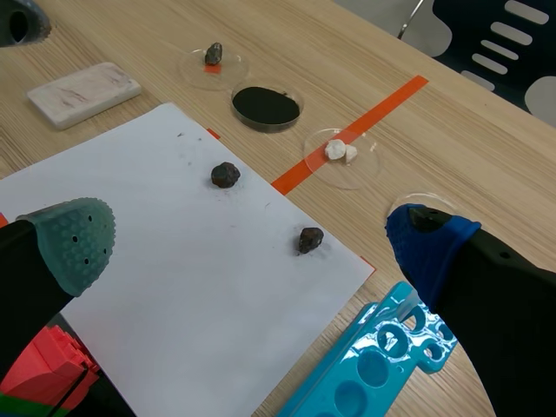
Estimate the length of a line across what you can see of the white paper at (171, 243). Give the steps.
True size ≈ 21.6 cm
Opposite edges: (86, 344), (241, 162)
Size in pixels = √((241 - 86)² + (344 - 162)²) = 239 px
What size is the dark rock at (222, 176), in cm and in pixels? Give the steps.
True size ≈ 2.6 cm
Opposite edges: (215, 184), (234, 166)
Size in pixels = √((234 - 215)² + (184 - 166)²) = 26 px
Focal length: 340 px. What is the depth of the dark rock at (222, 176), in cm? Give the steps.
Depth = focal length · true size / size in pixels = 340 · 2.6 / 26 = 34.0 cm
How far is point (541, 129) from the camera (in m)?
0.48
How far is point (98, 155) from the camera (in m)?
0.35
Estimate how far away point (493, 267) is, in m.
0.07
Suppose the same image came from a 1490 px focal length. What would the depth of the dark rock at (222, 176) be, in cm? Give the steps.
Depth = focal length · true size / size in pixels = 1490 · 2.6 / 26 = 149.0 cm
